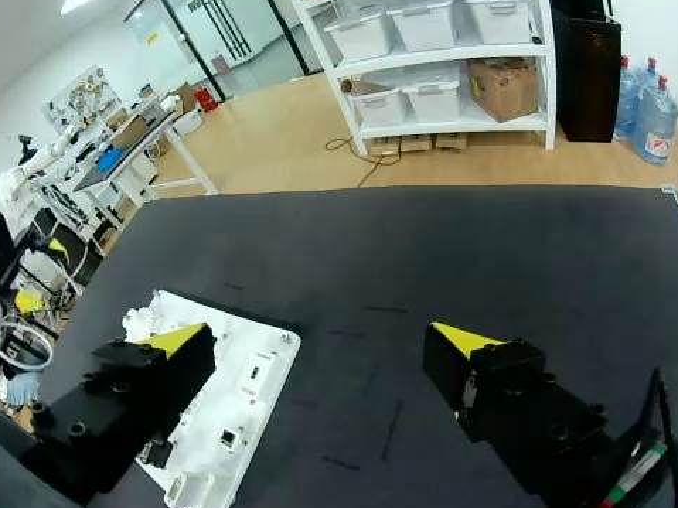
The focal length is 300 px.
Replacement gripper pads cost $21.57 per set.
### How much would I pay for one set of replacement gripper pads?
One set of replacement gripper pads costs $21.57.

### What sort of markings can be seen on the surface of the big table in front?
The dark surface has several short, thin black line marks scattered across it.

### Need the closer of the surface at (176, 142) and the surface at (282, 68) to the camera. Use a full sentence.
The surface at (176, 142) and the surface at (282, 68) differ in depth, and the closer of them is the surface at (176, 142).

### If I'm looking through this camera, how far away is the board @ (242, 432)? Use a full sentence.
The picture puts the board @ (242, 432) at a depth of 0.25 meters.

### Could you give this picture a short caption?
Robot gripper over a dark workshop table

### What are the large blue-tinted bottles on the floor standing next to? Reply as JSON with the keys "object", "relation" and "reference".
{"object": "large blue-tinted bottles", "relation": "next to", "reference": "tall black cabinet-like object"}

